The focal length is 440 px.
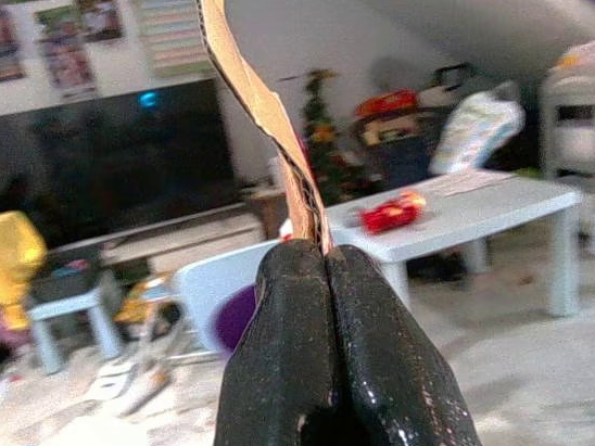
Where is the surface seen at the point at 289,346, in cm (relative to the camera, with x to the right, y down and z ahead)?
(-0.1, 1.7, 6.1)

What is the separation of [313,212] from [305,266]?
0.02 meters

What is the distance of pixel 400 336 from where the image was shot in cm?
6.4

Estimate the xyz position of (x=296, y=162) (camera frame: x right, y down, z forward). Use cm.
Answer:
(0.0, -1.3, 9.7)

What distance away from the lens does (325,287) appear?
0.251 ft

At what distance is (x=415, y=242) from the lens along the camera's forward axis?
1.15m

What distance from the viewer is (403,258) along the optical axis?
1.14 metres

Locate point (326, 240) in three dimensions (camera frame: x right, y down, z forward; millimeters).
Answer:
(6, 4, 98)

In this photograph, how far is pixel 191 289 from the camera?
89.4 centimetres

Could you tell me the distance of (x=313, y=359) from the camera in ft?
0.20

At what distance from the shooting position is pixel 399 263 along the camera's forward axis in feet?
3.79

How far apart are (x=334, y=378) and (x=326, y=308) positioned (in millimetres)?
13

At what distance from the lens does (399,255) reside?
3.735 feet

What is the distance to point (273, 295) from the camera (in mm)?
72
